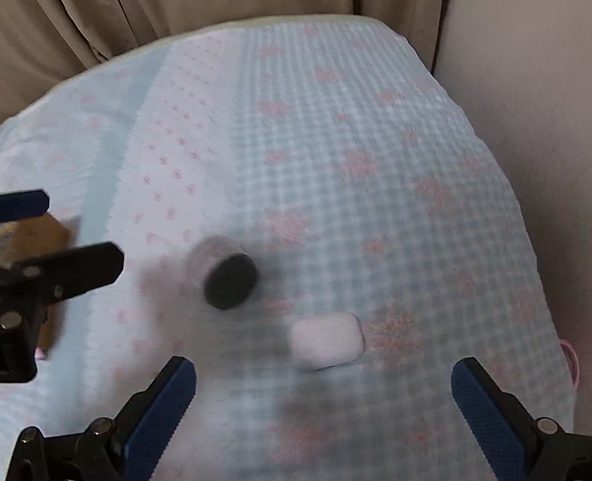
Operator: Is the distance from the camera to the point at (552, 207) smaller than the distance from the camera to the point at (137, 420)?
Robot: No
Operator: What distance separates the point at (237, 467) from the camera (centimeters)? Just the number.
Robot: 18.9
Operator: In the actual world, the point at (416, 405) is how far from the point at (137, 420) (centimeters)? Just the number.
Robot: 21.2
Operator: How far off is the point at (385, 429) from whoever took this picture (centimeters)? Just the number.
Robot: 19.6
Operator: What's the depth to the point at (504, 80) (centimeters)? Just the number.
Robot: 42.4
